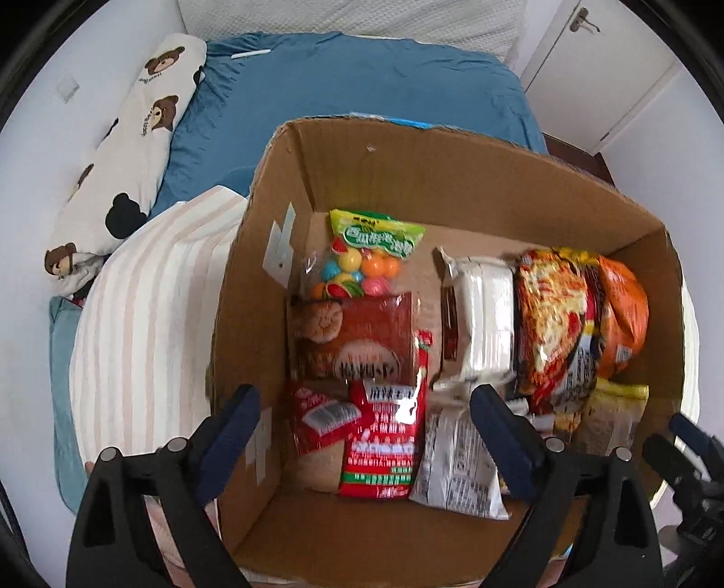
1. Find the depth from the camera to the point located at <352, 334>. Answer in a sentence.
The distance from the camera to the point located at <352, 334> is 18.1 centimetres.
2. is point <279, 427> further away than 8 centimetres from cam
Yep
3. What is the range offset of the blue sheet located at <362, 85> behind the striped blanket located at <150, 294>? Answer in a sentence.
The front-to-back separation from the striped blanket located at <150, 294> back to the blue sheet located at <362, 85> is 60.6 centimetres.
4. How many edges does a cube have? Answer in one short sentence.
A cube has twelve edges.
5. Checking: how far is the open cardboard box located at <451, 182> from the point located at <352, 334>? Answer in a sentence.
The direct distance between the open cardboard box located at <451, 182> and the point located at <352, 334> works out to 12.4 centimetres.
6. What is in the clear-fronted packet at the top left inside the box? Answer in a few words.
Colorful round candies
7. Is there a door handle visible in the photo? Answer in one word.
Yes
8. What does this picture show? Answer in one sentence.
A gripper is held over an open cardboard box of packaged snacks, with a bed with blue and striped bedding around it and a white door in the background.
